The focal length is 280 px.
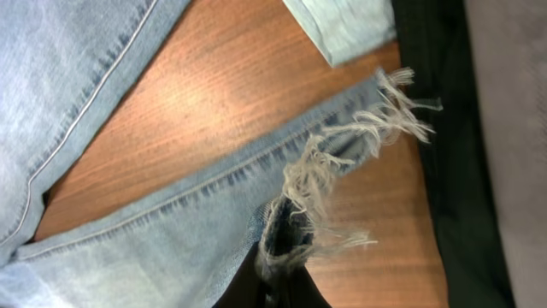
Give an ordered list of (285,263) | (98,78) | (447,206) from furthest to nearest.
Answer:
(98,78), (447,206), (285,263)

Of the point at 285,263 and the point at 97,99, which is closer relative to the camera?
the point at 285,263

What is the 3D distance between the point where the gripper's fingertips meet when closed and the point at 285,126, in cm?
10.0

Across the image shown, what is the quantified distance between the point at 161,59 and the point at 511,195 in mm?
223

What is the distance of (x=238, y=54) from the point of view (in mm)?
179

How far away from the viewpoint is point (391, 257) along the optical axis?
18.0 centimetres

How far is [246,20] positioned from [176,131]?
0.099 m

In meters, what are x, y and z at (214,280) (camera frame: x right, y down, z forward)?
(-0.051, 0.114, 0.248)

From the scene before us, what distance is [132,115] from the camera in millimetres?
229

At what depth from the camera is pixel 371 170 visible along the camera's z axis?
16.8cm

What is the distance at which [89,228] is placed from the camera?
0.303 meters

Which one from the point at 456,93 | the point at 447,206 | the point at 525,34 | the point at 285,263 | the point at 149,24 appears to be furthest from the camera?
the point at 149,24

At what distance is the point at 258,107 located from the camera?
7.28 inches

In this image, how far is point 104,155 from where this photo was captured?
0.845 feet

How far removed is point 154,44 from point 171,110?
4.9 cm

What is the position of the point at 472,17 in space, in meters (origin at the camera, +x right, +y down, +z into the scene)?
(0.079, -0.053, 0.108)

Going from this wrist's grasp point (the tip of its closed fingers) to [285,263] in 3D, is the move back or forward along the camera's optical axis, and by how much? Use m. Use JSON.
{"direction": "back", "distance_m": 0.021}

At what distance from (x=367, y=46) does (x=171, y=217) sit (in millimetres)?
206

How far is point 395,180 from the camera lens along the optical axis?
16.5 cm

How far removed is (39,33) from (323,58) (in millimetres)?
254

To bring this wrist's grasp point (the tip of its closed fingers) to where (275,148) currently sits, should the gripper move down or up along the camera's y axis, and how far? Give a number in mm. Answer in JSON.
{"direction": "up", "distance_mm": 38}

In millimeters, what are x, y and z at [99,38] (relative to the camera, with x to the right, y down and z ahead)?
(-137, -92, 219)

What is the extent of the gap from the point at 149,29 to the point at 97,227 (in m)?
0.218

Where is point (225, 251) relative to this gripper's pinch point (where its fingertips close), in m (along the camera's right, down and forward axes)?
(-0.038, 0.047, 0.137)

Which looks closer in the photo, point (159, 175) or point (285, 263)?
point (285, 263)

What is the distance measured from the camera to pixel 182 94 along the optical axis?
205 millimetres

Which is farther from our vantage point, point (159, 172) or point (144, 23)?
point (159, 172)
